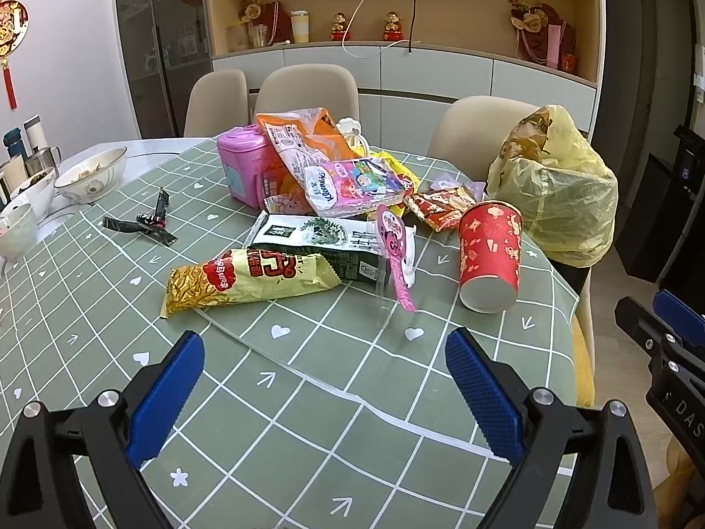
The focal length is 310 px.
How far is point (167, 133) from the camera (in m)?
1.68
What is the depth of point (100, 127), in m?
1.51
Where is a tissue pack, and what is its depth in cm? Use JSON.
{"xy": [352, 186], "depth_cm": 33.4}
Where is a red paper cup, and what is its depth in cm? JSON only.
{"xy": [491, 254], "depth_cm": 22.4}
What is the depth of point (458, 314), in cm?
24.5
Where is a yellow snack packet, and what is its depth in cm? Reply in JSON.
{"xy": [246, 282], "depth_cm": 25.1}
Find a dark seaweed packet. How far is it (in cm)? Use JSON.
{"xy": [322, 244], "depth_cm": 27.5}
